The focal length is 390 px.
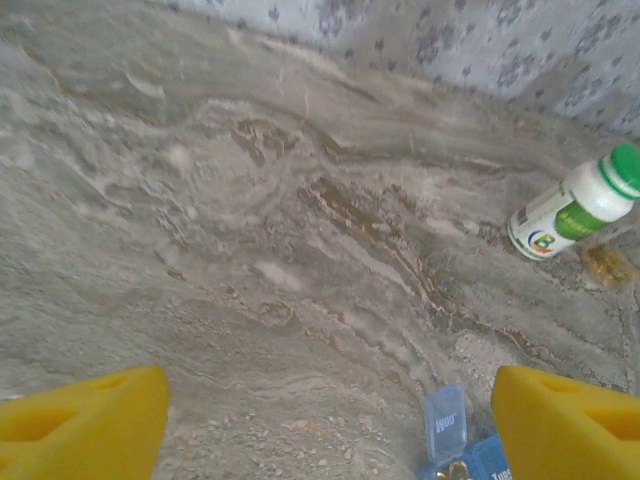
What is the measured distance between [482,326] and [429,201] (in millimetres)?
115

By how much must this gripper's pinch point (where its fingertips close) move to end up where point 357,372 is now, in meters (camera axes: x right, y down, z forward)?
(0.019, 0.047, 0.151)

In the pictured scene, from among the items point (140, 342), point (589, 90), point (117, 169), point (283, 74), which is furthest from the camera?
point (589, 90)

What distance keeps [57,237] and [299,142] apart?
0.609ft

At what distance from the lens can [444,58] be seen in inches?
17.35

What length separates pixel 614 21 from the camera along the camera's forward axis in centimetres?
42.4

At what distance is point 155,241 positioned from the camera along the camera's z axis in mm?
240

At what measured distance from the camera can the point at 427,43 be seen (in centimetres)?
42.2

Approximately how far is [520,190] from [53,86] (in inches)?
16.38

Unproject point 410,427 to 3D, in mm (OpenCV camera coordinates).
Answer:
(52, 114, 239)

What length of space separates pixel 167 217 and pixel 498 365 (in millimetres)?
253

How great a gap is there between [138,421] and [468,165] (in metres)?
0.380

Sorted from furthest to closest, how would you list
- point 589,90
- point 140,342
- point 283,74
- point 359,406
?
point 589,90 → point 283,74 → point 359,406 → point 140,342

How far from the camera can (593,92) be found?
50.8 cm

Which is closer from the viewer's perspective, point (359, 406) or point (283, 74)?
point (359, 406)

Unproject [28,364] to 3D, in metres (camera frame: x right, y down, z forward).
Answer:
(-0.143, 0.060, 0.187)

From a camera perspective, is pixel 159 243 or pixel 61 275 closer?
pixel 61 275

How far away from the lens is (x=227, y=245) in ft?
0.839

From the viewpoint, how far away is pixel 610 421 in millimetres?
68

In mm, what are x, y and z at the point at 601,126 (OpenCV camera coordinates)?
(403, -166, 565)

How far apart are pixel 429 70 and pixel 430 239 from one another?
0.782 feet

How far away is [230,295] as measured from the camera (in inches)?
9.45

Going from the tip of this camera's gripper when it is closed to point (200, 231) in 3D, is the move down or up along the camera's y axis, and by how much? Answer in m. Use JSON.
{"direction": "up", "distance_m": 0.041}

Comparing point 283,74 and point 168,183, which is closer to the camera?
point 168,183

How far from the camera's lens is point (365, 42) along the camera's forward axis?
415 mm

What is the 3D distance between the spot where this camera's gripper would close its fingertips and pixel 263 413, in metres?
0.139

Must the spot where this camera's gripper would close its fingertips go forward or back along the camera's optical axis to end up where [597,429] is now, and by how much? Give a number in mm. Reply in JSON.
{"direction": "back", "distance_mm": 31}
